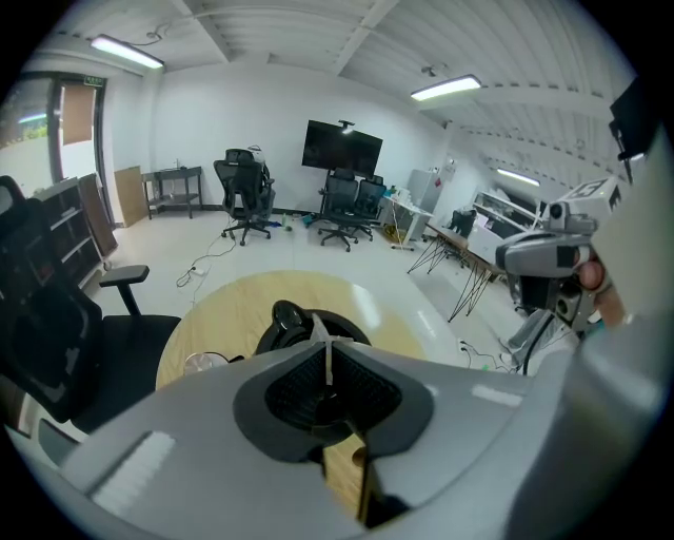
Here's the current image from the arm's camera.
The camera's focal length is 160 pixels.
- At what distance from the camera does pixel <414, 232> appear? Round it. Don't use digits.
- eleven feet
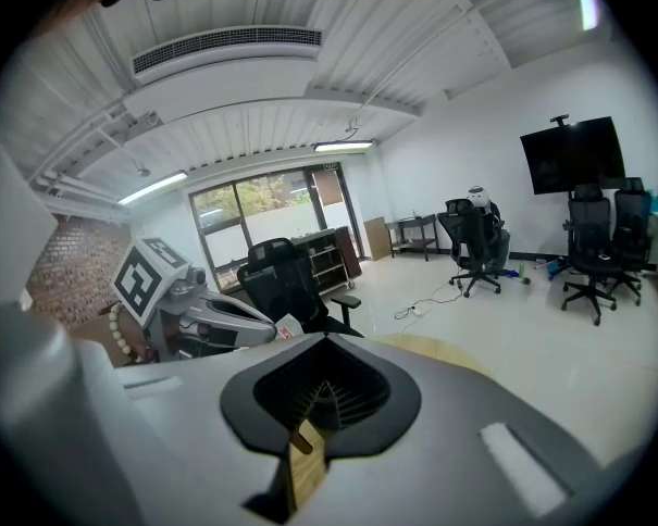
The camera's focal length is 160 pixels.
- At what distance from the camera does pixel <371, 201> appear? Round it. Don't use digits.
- thirteen feet
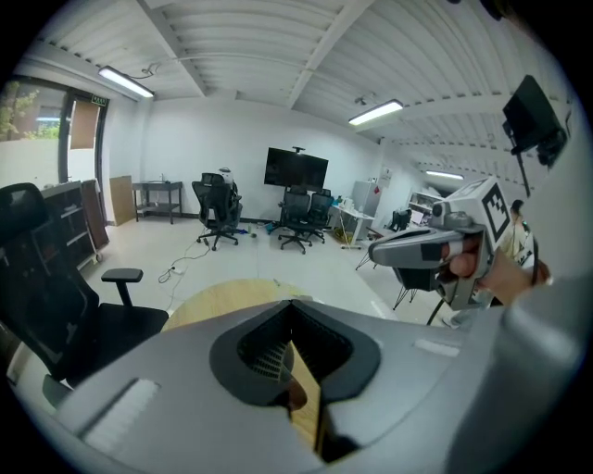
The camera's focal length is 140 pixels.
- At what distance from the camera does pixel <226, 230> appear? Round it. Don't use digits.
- eight feet
